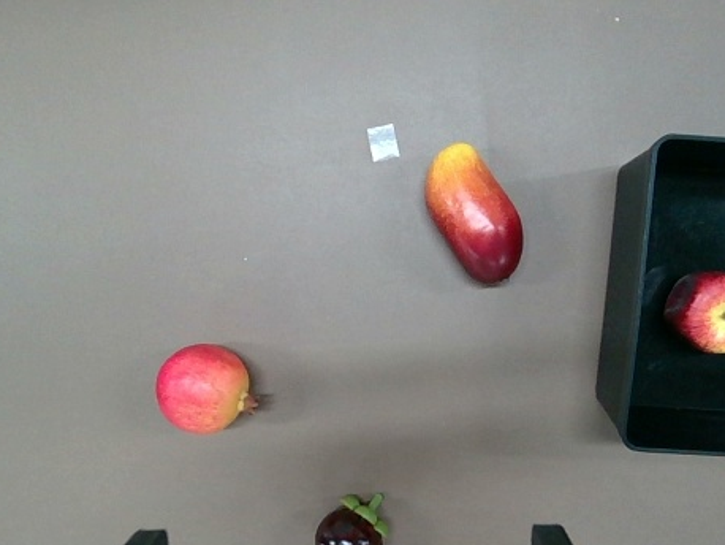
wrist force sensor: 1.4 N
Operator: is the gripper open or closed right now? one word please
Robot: open
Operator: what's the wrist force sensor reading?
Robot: 1.4 N
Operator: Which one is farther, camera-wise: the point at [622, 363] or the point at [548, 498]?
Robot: point at [548, 498]
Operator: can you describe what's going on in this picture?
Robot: a few fruits are spread out on a plain grey-brown surface, including a mango-like one, a pomegranate-like one and a dark one with a green top at the bottom edge. on the right there's a black bin with a red fruit in it, and a small shiny silver square lies near the top middle. the tips of the gripper just show at the bottom.
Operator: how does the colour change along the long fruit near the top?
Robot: yellow fading into dark red
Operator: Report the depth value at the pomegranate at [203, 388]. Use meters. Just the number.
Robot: 0.509
